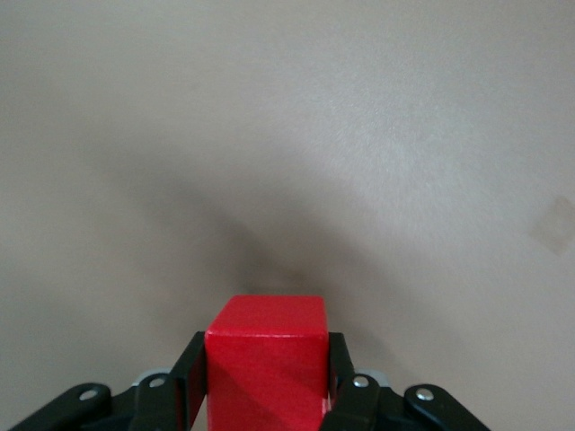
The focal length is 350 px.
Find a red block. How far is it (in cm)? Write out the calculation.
Pixel: (266, 341)
Endpoints: (207, 363), (327, 363)
Size in pixels = 327 - 207 = 120 px
Actual size ≈ 4.7 cm
Distance from the camera = focal length * actual size / size in pixels = 350 * 4.7 / 120 = 13.7 cm
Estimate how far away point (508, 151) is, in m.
0.199
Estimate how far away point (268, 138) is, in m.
0.214
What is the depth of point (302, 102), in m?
0.208
